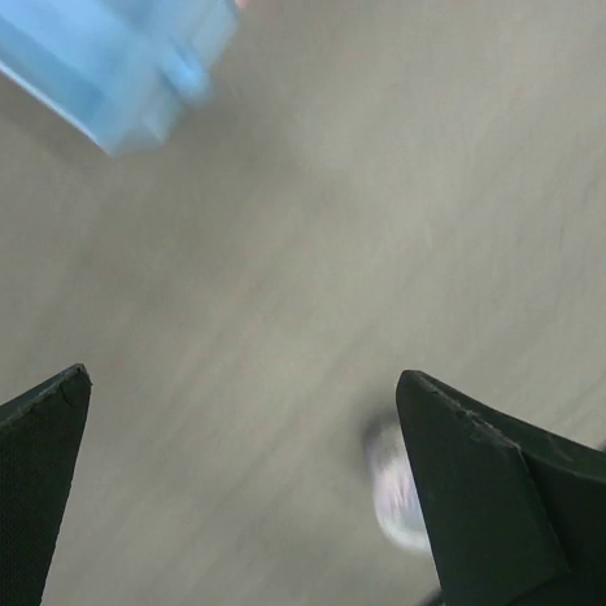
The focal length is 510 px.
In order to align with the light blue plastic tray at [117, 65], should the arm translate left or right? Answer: Left.
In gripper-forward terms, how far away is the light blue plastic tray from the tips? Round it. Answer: Around 18 cm.
